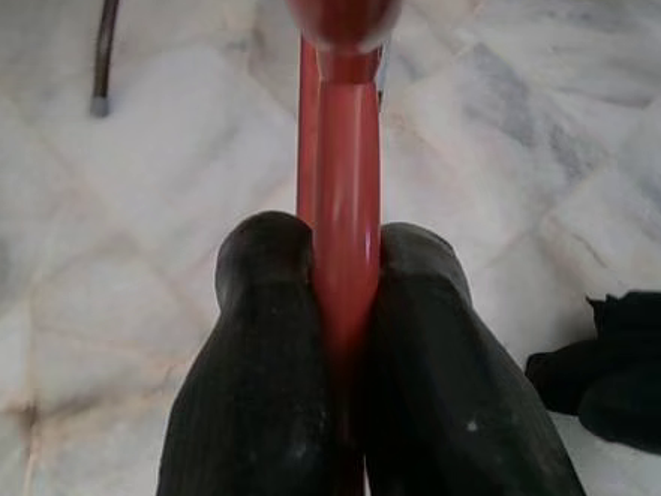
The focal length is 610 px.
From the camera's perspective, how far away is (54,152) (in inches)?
30.89

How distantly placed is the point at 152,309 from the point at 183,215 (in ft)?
0.433

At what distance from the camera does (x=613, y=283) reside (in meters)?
0.844

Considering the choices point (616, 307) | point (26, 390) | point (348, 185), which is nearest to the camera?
point (348, 185)

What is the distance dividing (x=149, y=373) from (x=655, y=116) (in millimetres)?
824

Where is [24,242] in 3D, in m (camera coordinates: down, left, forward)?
(-0.007, 0.384, 0.735)

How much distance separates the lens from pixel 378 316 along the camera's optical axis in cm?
7.1

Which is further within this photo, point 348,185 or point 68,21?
point 68,21

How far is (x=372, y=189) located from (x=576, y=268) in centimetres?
83.4

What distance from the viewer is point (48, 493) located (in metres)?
0.651

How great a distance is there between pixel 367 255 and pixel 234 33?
89.8cm

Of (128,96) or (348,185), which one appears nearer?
(348,185)

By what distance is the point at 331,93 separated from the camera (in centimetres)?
7.6

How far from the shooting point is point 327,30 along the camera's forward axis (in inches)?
2.72

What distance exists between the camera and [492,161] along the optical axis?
0.880 meters

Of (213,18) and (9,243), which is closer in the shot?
(9,243)

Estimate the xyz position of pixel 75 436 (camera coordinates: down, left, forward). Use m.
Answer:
(0.213, 0.287, 0.673)

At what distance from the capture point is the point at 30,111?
80.1 cm

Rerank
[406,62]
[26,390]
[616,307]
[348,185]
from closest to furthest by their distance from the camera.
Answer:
[348,185] → [26,390] → [616,307] → [406,62]

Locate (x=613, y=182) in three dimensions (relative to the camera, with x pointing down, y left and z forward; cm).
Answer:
(-9.6, -40.6, 89.4)

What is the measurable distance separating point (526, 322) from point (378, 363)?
2.585ft

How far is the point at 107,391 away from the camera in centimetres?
68.6
